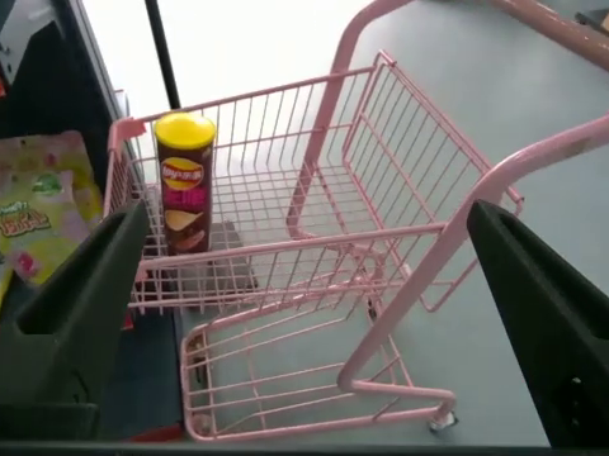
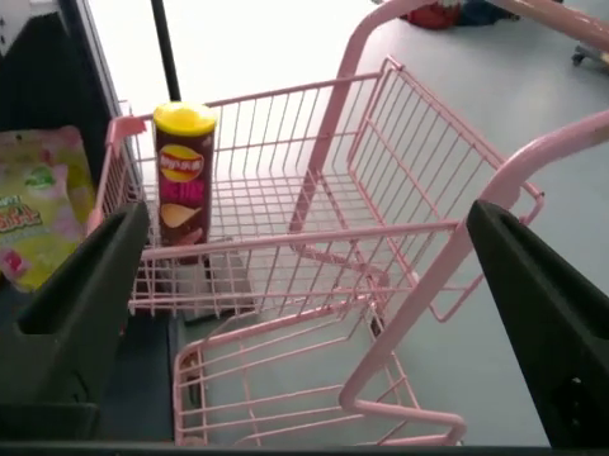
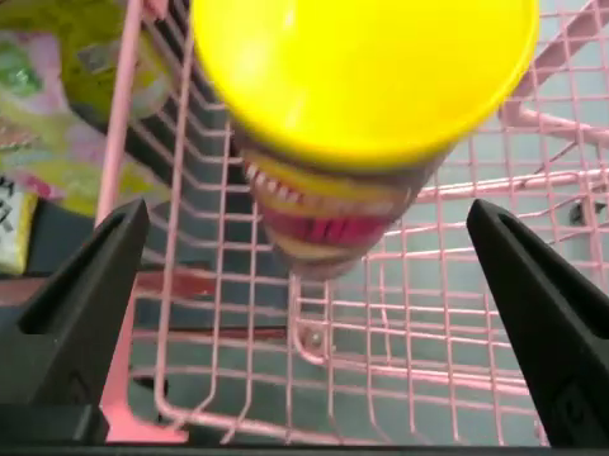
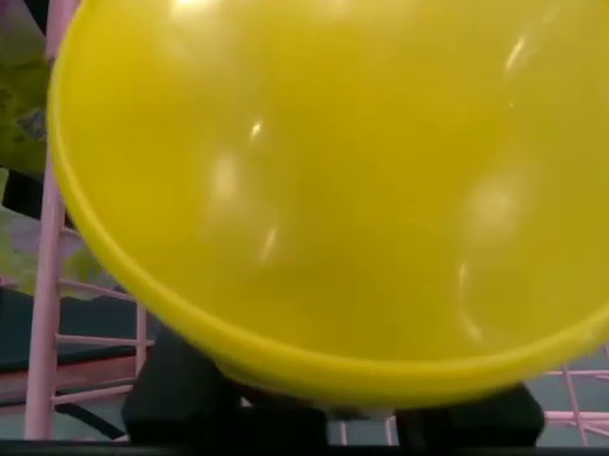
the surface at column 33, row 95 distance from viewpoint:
0.3 meters
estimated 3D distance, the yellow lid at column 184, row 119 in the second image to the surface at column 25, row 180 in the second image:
0.3 meters
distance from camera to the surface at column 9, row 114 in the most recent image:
0.3 meters
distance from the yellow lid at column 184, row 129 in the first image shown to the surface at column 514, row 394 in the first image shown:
1.1 meters
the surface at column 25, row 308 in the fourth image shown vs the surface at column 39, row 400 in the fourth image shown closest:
the surface at column 39, row 400 in the fourth image shown
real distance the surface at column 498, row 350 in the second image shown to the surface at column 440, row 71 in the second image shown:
2.0 meters
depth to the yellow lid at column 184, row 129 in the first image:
0.5 meters
